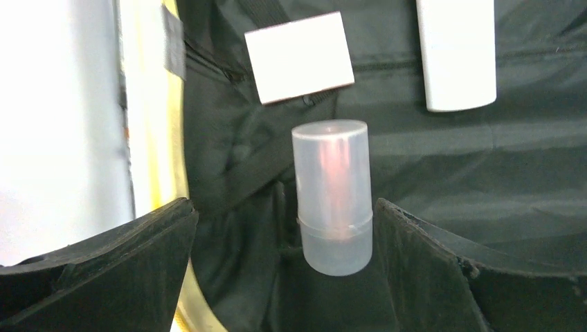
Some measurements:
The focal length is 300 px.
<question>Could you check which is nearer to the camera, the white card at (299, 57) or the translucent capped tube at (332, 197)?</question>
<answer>I'd say the translucent capped tube.</answer>
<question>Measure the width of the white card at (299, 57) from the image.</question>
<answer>2.9 inches, roughly.</answer>
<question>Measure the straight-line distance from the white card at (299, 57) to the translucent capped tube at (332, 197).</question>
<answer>Roughly 4.4 inches.</answer>
